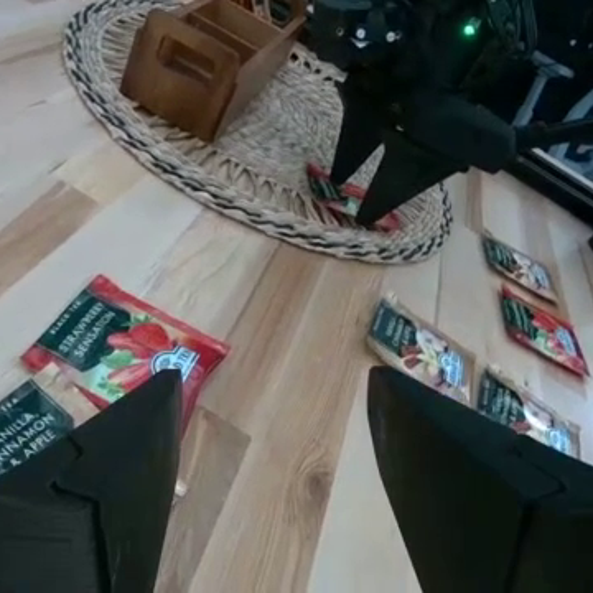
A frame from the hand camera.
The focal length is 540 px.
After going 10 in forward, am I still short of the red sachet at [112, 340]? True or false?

false

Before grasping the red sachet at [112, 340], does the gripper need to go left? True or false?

true

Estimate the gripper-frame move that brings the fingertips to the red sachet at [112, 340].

left: 2.6 in; down: 1.8 in; forward: 5.1 in

